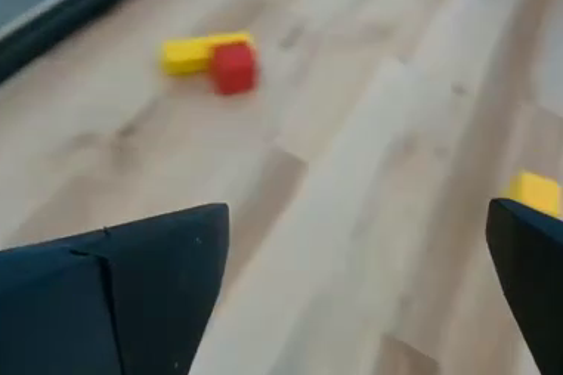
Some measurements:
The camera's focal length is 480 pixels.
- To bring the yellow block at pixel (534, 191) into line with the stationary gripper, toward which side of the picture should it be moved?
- left
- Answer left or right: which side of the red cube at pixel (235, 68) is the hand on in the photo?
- right
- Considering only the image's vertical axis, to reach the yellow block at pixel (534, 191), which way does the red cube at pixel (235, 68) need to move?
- down
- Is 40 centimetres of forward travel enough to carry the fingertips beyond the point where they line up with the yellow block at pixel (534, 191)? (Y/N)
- Y
